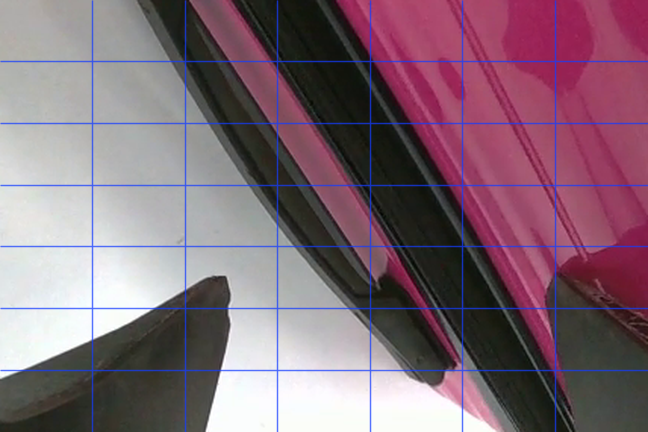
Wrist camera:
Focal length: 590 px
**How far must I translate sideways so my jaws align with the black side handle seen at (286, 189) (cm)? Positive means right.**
-3.8

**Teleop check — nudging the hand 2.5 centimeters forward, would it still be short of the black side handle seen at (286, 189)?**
yes

